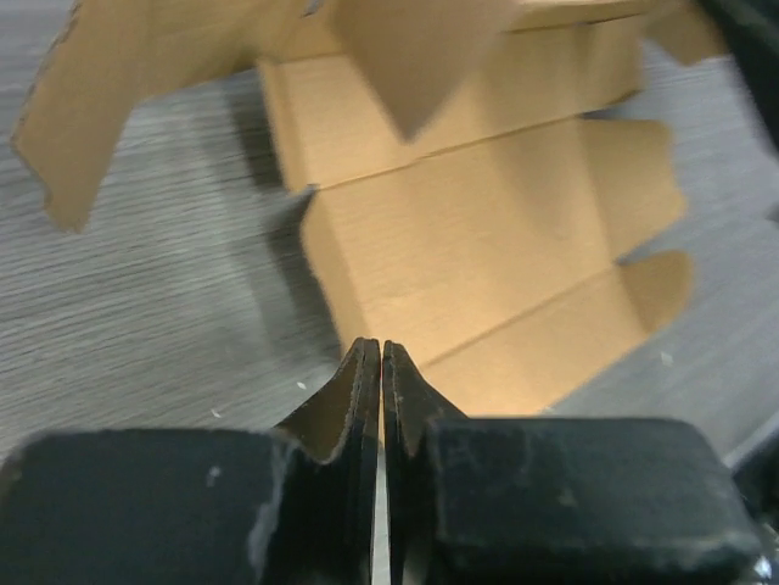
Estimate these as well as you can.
If the end effector travels 80 mm straight along where it's pointed, does it stop short of the box located at (477,210)? yes
Need the left-right offset of the box located at (477,210) wrt the fingertips. Reply in plain English. My estimate is 49 mm right.
